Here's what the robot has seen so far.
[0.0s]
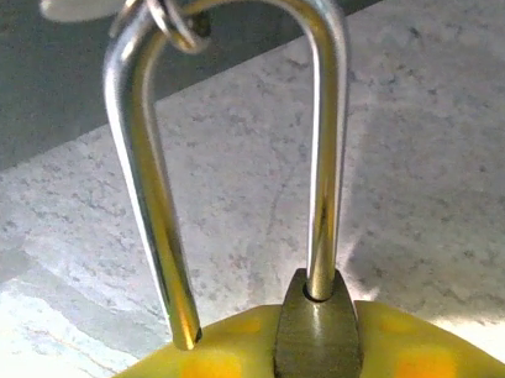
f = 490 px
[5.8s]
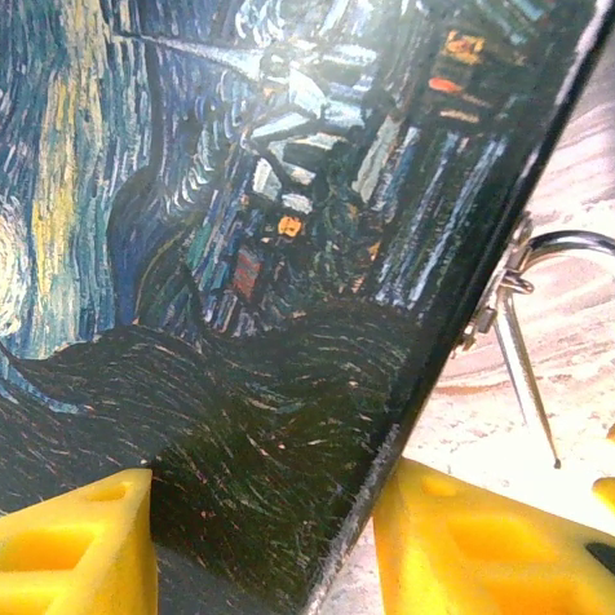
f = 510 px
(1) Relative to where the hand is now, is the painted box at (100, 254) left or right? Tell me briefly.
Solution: Going by the photo, left.
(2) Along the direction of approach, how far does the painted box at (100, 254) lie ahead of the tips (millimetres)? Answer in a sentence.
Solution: It's 16 mm.
